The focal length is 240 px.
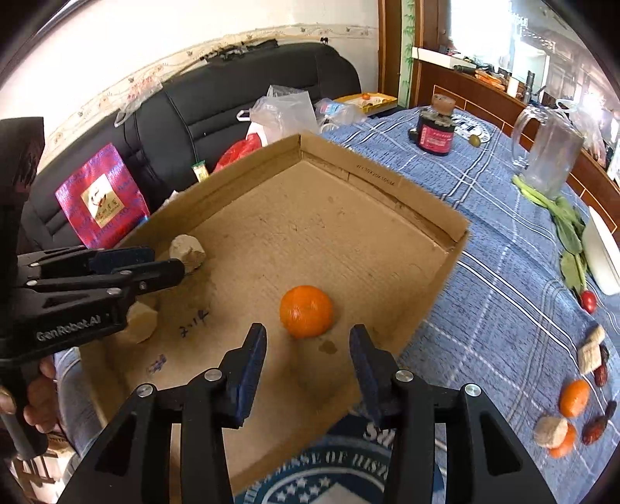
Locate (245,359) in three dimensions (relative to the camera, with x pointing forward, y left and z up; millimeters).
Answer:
(88, 24, -37)

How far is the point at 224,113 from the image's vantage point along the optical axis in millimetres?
757

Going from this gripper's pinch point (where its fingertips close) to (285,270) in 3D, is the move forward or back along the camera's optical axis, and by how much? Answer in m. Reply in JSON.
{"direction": "forward", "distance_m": 0.054}

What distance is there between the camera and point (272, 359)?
0.15m

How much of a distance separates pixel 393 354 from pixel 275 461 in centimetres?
8.6

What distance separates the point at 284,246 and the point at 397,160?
7.51 inches

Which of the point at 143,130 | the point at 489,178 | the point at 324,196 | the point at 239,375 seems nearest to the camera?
the point at 239,375

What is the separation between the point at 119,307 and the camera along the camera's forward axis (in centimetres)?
8.0

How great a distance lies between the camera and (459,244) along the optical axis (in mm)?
163

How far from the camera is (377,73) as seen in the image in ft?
3.34

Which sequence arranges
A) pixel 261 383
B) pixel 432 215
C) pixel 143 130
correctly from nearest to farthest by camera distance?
pixel 261 383
pixel 432 215
pixel 143 130

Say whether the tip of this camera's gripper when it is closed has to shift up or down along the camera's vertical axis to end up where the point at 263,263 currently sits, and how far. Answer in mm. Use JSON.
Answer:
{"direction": "up", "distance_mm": 40}

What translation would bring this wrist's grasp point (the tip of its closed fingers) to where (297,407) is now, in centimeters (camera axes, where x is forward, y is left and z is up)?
(0.1, 0.6, -5.1)

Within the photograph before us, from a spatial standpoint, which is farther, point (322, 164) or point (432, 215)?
point (322, 164)

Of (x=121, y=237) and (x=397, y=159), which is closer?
(x=397, y=159)

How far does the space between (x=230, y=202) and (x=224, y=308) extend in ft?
0.38

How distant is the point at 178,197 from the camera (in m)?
0.19

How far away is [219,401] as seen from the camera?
0.07 m

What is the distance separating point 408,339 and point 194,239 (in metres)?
0.17

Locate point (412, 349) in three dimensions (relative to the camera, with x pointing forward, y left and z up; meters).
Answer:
(0.148, -0.074, -0.057)

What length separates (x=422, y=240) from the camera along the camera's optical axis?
0.639 feet

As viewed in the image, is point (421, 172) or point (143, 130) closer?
point (421, 172)

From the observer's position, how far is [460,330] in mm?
150

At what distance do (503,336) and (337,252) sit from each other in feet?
0.53

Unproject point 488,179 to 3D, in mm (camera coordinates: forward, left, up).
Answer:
(246, -257, 124)

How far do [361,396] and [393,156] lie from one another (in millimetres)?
276

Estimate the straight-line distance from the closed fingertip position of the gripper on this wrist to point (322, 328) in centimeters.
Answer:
1.7
